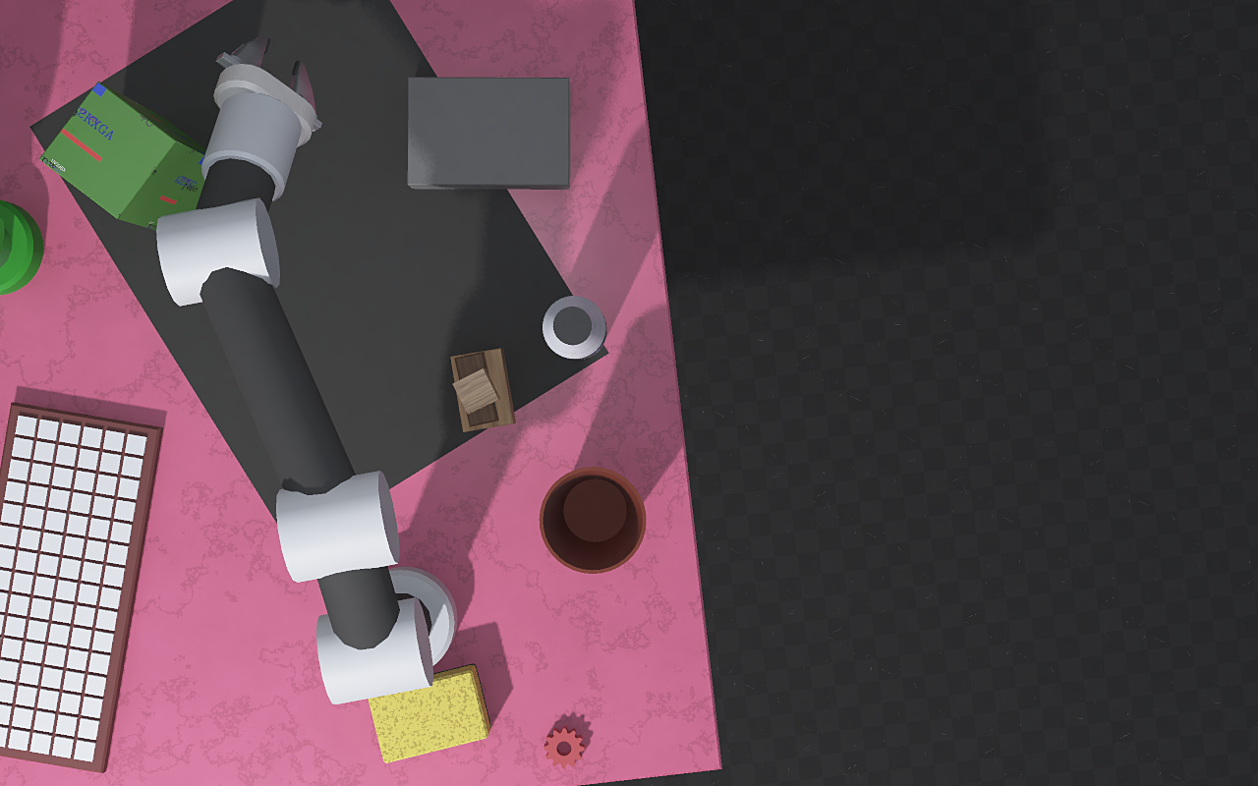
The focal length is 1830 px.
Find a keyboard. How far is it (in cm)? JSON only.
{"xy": [69, 578], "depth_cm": 156.8}
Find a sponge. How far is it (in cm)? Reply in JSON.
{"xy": [431, 715], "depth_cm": 154.8}
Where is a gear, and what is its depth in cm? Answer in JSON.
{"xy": [557, 754], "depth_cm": 157.4}
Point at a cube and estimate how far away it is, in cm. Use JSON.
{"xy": [476, 391], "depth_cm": 149.9}
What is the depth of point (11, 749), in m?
1.57
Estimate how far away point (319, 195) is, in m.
1.58
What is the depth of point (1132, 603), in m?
2.21
